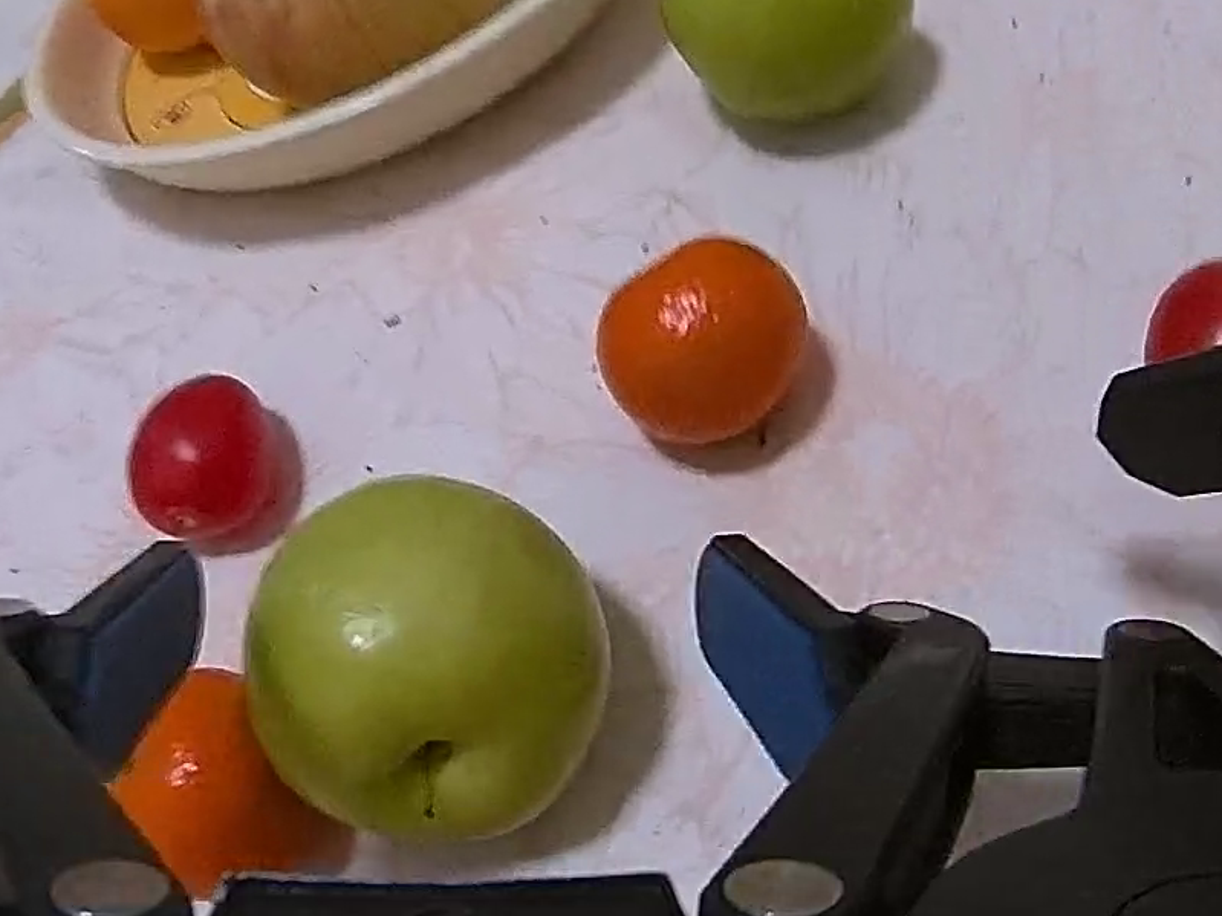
How broad is the green apple at (x=427, y=639) (centimetres)? A rough figure will do. Format: JSON Answer: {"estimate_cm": 5}
Can the hand, opened 2cm, get around the orange at (x=707, y=335)? Format: JSON Answer: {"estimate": false}
Can you tell me whether the green apple at (x=427, y=639) or the orange at (x=707, y=335) is closer to the camera? Format: JSON Answer: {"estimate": "green apple"}
